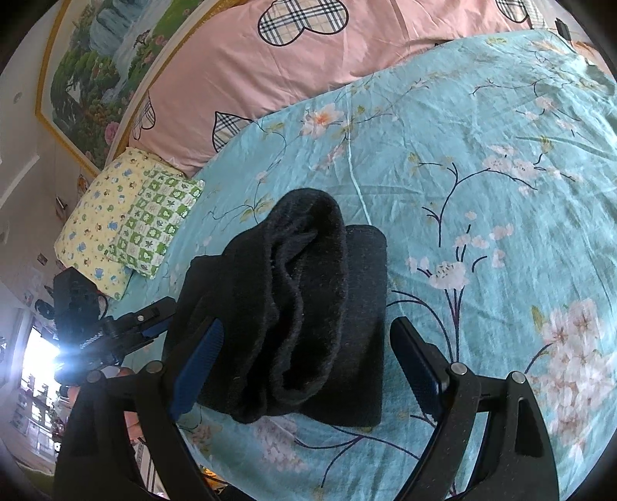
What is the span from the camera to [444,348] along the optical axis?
0.347 ft

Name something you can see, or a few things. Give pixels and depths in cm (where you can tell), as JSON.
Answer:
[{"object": "green checked pillow", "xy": [154, 220], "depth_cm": 60.3}, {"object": "gold-framed painting", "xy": [96, 57]}, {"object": "pants", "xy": [293, 308]}]

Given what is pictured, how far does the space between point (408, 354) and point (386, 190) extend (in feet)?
0.55

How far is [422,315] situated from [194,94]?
0.72 meters

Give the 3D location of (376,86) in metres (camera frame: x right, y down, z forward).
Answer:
(0.138, -0.331, 0.368)

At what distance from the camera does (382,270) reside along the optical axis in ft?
0.46

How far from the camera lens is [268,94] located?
49.7 cm

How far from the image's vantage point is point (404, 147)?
0.23 m

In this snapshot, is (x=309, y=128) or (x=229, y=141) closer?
(x=309, y=128)

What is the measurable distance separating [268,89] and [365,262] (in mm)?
554

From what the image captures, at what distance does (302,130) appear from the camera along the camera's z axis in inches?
17.87

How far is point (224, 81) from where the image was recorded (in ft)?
1.53

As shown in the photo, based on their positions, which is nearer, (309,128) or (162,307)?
(162,307)

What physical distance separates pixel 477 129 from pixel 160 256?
2.444ft

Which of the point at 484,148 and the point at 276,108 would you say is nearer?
the point at 484,148

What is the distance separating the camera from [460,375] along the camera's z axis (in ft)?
0.20

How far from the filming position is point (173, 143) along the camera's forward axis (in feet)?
2.09

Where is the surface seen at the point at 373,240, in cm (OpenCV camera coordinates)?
(4.3, -0.9, 14.8)
